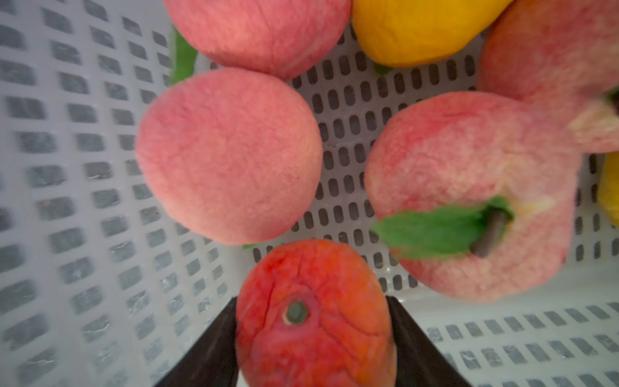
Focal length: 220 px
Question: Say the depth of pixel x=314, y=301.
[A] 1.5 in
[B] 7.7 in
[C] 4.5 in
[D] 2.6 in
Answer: [D] 2.6 in

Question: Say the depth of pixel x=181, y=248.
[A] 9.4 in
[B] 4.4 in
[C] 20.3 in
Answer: [B] 4.4 in

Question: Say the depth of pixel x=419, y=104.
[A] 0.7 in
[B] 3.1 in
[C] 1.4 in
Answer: [B] 3.1 in

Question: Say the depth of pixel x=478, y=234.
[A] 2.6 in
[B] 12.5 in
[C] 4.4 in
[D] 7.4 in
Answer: [A] 2.6 in

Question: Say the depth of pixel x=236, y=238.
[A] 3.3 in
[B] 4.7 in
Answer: [A] 3.3 in

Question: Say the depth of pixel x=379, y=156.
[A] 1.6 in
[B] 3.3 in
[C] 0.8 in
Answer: [B] 3.3 in

